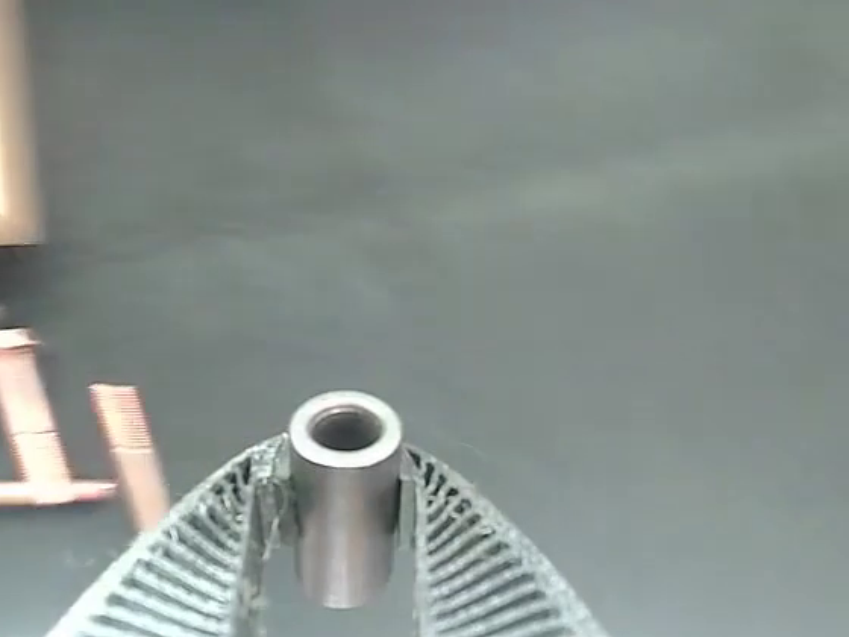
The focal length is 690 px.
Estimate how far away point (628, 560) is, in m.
0.31
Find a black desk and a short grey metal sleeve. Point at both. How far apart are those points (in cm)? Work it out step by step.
Black desk: at (592, 228), depth ≈ 32.7 cm
Short grey metal sleeve: at (346, 524), depth ≈ 12.2 cm
Gap in the image plane ≈ 14.5 cm
Depth gap = 32.7 - 12.2 = 20.5 cm
Total distance = √(gap in the image plane² + depth gap²) = √(14.5² + 20.5²) = 25.1 cm
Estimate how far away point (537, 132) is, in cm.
33.2
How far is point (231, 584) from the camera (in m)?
0.09
